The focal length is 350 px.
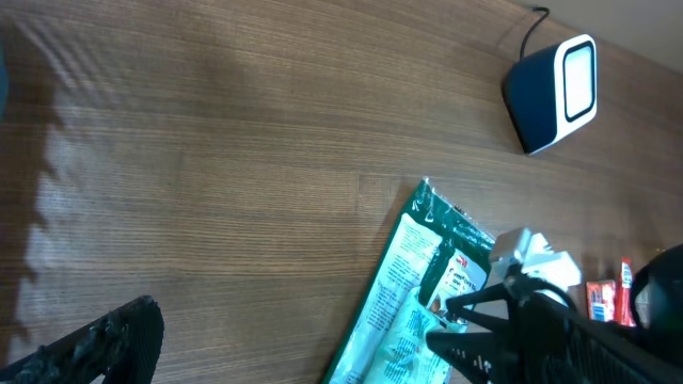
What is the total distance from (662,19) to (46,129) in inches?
31.84

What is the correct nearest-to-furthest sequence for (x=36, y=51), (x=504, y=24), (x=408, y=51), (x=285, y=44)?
1. (x=36, y=51)
2. (x=285, y=44)
3. (x=408, y=51)
4. (x=504, y=24)

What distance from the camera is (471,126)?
427 millimetres

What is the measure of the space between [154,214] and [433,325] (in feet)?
0.910

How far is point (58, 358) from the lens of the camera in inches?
2.49

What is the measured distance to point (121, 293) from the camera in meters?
0.256

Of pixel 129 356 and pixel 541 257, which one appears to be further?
pixel 541 257

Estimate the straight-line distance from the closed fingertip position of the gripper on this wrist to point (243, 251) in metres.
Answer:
0.218

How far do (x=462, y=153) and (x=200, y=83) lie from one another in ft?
0.967

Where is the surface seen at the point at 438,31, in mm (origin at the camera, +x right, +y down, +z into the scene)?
(117, -200, 427)

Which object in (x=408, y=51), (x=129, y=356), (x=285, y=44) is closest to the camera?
(x=129, y=356)

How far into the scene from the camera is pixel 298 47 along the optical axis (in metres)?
0.345

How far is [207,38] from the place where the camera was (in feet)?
1.014

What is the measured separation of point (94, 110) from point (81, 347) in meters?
0.261

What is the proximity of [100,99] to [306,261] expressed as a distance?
21.3 cm

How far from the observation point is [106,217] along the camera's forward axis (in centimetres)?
25.9

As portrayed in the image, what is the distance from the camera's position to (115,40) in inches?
10.96

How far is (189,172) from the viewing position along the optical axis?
0.287m

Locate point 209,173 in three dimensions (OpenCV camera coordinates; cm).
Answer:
(-11.4, -1.7, 29.4)

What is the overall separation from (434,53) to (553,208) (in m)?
0.263

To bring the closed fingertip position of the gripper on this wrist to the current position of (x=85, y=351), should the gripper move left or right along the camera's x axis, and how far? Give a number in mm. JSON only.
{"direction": "left", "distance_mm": 50}

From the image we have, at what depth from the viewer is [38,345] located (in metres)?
0.233

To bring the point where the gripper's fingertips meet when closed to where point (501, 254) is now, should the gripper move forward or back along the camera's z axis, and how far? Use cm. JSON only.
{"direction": "forward", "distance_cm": 16.9}

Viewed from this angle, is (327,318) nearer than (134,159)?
No

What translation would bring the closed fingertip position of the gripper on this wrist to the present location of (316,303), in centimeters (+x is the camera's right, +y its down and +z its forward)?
(-2.4, 6.7, 22.0)

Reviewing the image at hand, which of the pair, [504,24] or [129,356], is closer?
[129,356]

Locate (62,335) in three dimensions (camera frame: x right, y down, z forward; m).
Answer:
(-0.196, 0.099, 0.238)
